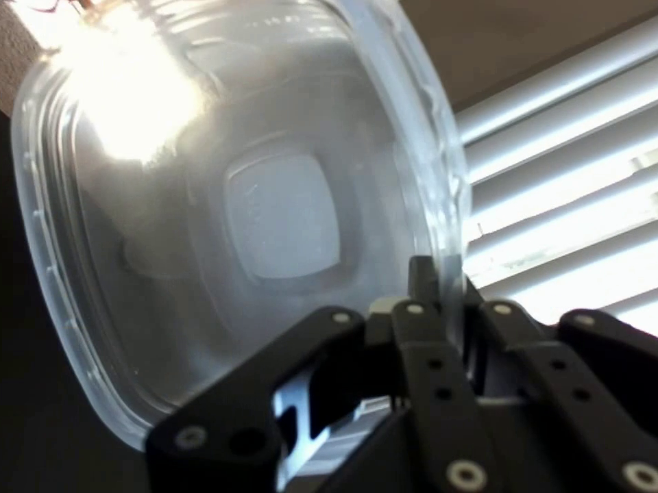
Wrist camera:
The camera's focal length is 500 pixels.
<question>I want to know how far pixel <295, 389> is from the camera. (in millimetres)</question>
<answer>About 100 mm</answer>
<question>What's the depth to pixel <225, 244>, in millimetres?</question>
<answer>About 237 mm</answer>
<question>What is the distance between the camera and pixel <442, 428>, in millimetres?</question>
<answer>About 78 mm</answer>
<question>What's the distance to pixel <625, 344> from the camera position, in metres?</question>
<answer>About 0.110 m</answer>
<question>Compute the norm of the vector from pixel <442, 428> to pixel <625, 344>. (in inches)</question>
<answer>About 2.3 in</answer>
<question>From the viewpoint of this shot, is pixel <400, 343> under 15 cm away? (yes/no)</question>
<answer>Yes</answer>
